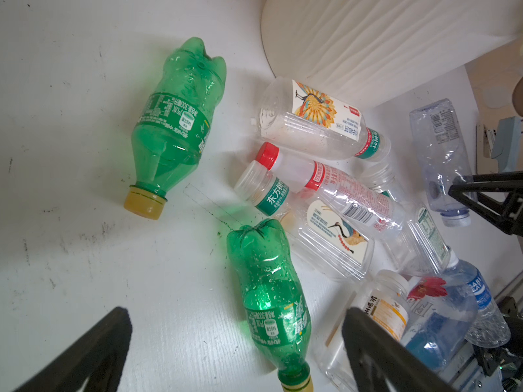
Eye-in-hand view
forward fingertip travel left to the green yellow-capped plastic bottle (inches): 3
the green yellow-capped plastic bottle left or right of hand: right
